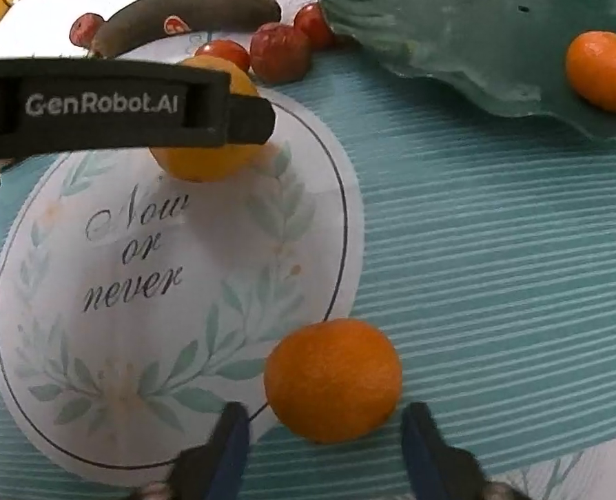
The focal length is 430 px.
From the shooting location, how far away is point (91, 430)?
14.4 cm

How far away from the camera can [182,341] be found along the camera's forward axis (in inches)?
6.05

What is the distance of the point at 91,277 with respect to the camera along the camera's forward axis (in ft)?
0.58

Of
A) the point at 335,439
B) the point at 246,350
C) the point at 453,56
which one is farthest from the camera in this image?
the point at 453,56

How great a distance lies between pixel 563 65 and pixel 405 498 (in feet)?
0.71

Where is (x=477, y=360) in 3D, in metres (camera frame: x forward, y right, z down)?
(0.131, 0.057, 0.036)

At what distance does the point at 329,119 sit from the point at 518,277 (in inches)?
4.30

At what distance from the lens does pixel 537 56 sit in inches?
7.22

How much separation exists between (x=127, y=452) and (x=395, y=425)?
101 mm

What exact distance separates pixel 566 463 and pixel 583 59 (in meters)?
0.17

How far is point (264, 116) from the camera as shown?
0.16 metres

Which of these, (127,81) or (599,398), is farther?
(599,398)

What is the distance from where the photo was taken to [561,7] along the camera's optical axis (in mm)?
203

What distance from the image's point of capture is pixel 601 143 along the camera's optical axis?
0.16 metres

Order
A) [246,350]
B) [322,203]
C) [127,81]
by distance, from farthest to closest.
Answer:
1. [322,203]
2. [246,350]
3. [127,81]

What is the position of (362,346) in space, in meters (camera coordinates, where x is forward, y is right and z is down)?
(0.109, 0.014, 0.026)

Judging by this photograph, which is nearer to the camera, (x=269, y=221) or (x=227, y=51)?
(x=269, y=221)

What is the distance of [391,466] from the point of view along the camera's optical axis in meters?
0.12

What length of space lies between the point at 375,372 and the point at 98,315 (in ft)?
0.41

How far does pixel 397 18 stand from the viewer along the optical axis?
0.21m

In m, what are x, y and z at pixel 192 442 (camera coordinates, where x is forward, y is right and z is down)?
(0.135, -0.042, 0.068)

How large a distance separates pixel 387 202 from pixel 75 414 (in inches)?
6.17

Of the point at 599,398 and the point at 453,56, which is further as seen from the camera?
the point at 453,56
